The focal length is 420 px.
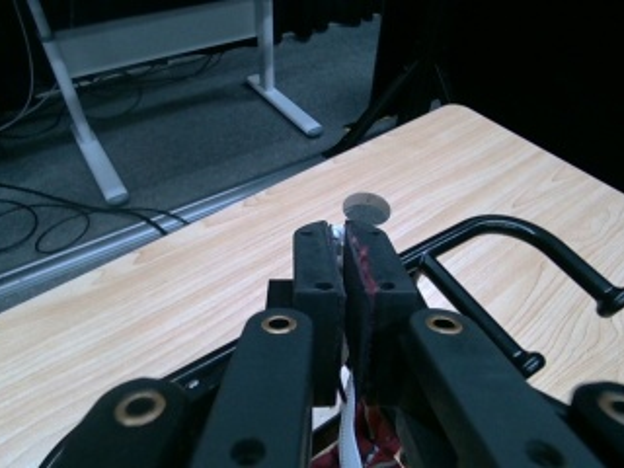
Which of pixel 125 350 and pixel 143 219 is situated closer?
pixel 125 350

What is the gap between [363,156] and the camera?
0.501 metres

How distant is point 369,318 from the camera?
0.259ft

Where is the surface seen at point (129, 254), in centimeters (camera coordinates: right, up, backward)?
(-16.9, -1.9, -38.3)

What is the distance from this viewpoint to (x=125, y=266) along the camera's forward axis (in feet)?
1.225

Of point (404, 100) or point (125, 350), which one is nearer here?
point (125, 350)

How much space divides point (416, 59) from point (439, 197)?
112.1cm

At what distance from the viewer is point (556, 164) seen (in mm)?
510

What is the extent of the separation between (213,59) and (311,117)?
2.310 ft

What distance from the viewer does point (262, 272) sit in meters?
0.379

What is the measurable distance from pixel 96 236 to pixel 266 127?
74.3 cm

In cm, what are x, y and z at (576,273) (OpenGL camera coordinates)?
(9.5, -1.5, -15.6)

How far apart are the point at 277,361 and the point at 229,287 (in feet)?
1.027

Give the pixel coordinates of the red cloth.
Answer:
(363, 422)

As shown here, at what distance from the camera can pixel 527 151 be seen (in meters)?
0.525

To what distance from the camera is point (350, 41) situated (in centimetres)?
220.1

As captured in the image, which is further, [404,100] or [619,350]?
[404,100]

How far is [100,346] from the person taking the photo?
321 mm
